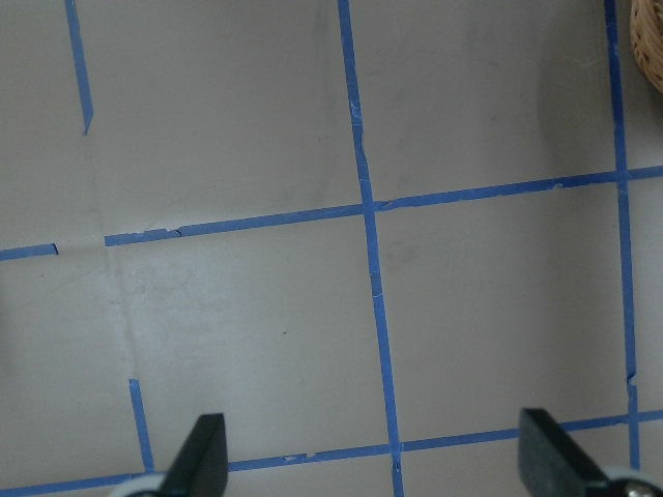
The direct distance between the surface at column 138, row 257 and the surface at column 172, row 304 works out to 6 cm.
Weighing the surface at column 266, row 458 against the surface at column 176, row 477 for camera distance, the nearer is the surface at column 176, row 477.
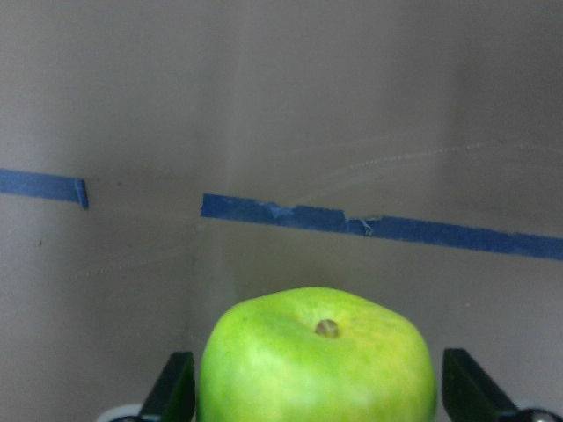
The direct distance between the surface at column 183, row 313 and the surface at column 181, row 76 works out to 10 cm.
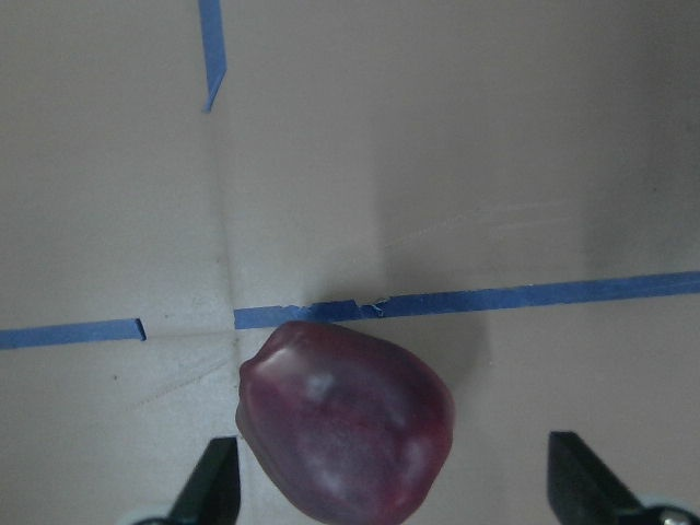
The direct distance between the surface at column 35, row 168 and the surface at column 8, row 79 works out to 4 cm.
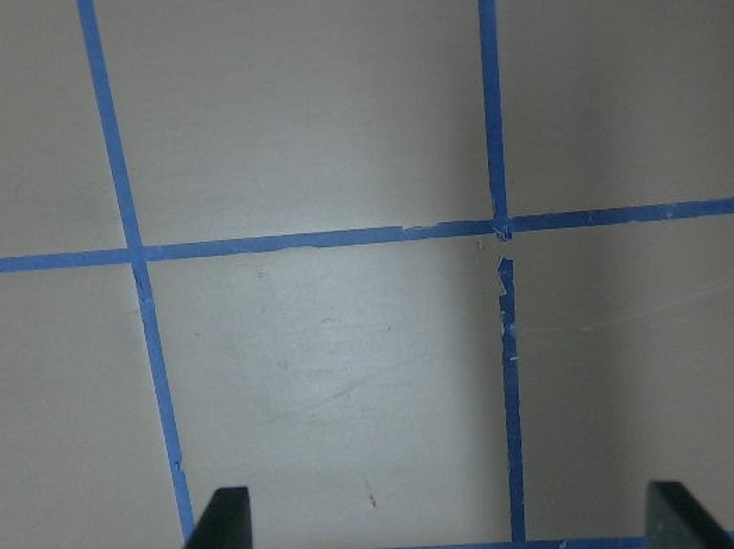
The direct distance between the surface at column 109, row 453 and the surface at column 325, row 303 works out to 20 cm.
